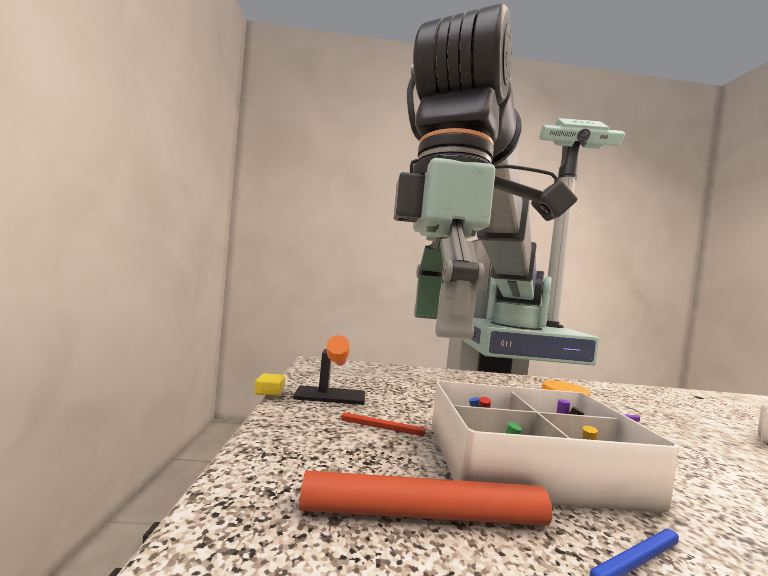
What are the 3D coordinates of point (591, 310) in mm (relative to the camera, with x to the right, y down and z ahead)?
(1449, 157, 2385)

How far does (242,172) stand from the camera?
7.298 feet

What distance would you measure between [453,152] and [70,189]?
1282 mm

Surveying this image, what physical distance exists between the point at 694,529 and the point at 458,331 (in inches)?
12.86

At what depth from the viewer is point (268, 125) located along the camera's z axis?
222.1 cm

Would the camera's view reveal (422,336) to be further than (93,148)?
Yes

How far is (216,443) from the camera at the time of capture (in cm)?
197.5

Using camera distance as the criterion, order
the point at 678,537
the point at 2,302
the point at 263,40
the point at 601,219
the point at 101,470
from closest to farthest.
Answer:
the point at 678,537
the point at 2,302
the point at 101,470
the point at 263,40
the point at 601,219

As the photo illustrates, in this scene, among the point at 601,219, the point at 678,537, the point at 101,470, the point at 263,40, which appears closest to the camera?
the point at 678,537

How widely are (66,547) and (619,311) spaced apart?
121.19 inches

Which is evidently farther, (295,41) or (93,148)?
(295,41)

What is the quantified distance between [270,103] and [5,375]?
6.428 feet

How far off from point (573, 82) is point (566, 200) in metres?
2.667

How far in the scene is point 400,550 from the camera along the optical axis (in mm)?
266

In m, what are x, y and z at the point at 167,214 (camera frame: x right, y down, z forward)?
(-0.977, -0.332, 1.541)

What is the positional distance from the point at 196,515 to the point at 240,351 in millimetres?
2158

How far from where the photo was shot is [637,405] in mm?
693

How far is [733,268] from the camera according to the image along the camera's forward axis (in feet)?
7.142

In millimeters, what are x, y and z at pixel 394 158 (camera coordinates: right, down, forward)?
(70, -861, 2271)

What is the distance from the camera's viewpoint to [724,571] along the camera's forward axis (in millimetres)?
277

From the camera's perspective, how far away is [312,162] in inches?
88.38

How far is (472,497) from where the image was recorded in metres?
0.299

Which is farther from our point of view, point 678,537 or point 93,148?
point 93,148
